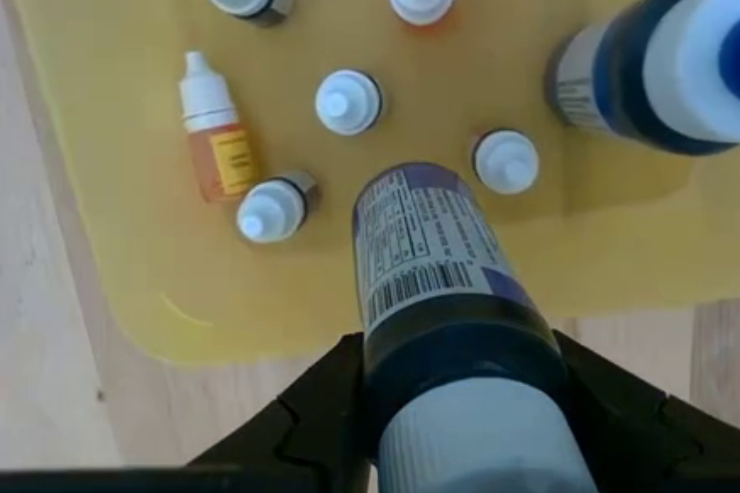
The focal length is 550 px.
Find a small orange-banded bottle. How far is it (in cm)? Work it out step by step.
Pixel: (227, 170)
Opposite edges: (192, 51), (234, 197)
Size in pixels = sqrt((234 - 192)**2 + (197 - 51)**2) = 152 px
True size ~ 4.9 cm
Distance from the camera = focal length * true size / size in pixels = 550 * 4.9 / 152 = 17.7 cm
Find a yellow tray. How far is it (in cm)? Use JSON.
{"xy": [646, 227], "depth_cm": 19.4}
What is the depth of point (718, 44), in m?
0.089
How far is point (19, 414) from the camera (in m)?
0.240
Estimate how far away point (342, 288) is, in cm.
20.9
